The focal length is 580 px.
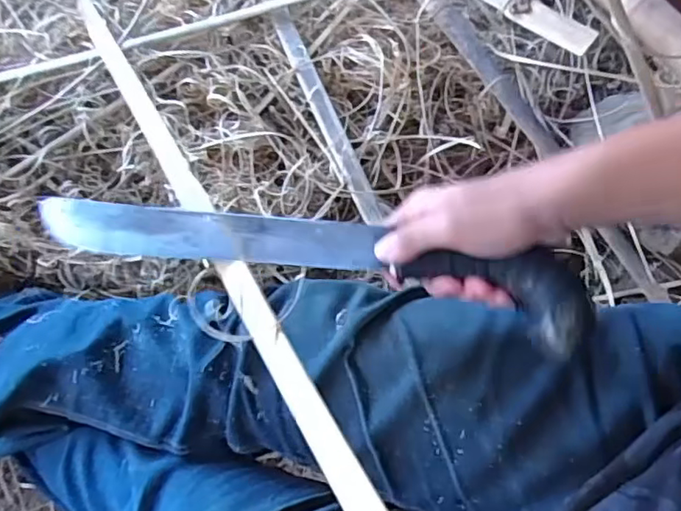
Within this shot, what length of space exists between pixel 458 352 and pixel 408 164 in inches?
13.15

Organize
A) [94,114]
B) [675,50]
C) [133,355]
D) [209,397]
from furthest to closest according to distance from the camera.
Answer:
[94,114] → [675,50] → [133,355] → [209,397]

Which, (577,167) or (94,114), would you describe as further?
(94,114)

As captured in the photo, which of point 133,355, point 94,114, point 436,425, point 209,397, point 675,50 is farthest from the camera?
point 94,114

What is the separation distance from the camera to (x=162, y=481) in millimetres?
452

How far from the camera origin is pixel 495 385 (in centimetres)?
38.6

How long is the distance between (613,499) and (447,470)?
103 millimetres

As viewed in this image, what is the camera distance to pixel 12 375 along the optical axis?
487mm

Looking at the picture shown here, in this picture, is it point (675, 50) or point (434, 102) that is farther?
point (434, 102)

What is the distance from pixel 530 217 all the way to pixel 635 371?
0.129m

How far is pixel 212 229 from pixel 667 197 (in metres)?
0.285

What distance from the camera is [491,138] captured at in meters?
0.699

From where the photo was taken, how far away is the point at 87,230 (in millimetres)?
430

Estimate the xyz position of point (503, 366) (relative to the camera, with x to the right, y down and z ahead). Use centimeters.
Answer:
(10.8, 7.4, 38.8)

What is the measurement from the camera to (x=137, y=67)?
684 millimetres

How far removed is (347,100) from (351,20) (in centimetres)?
10.2

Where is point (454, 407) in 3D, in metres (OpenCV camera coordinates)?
(0.075, 0.100, 0.386)

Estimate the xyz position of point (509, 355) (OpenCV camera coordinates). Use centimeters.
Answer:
(11.2, 6.6, 38.8)

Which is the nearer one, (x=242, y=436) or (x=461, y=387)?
(x=461, y=387)

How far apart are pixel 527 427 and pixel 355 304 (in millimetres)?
143

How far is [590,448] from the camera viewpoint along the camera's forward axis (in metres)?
0.357

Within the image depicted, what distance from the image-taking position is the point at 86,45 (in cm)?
69.0

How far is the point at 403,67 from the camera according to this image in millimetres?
685
